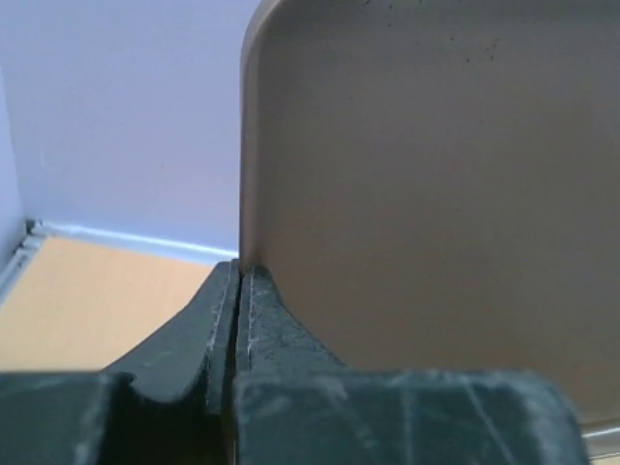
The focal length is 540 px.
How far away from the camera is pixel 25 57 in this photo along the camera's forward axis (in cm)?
63.4

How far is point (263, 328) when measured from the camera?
0.095 metres

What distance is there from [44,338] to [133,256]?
17.9cm

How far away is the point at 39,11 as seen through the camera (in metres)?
0.597

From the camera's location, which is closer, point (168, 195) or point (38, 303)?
point (38, 303)

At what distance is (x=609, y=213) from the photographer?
0.588ft

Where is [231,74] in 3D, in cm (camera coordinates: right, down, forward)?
(-9.4, -19.1, 64.1)

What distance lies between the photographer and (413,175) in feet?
0.510

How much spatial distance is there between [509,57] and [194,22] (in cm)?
53.2

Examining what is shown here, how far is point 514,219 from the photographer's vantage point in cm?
17.2

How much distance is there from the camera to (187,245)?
810 mm

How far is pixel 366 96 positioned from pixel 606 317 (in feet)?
0.423

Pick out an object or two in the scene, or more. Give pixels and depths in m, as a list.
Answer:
- tan tray [469,193]: 0.163 m

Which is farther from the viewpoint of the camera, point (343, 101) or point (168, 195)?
point (168, 195)

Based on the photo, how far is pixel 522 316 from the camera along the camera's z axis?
194mm

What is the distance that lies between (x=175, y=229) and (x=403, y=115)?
0.691 meters

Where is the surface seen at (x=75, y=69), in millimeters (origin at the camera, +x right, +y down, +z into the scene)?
(-291, -202, 643)

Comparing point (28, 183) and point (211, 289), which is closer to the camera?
point (211, 289)
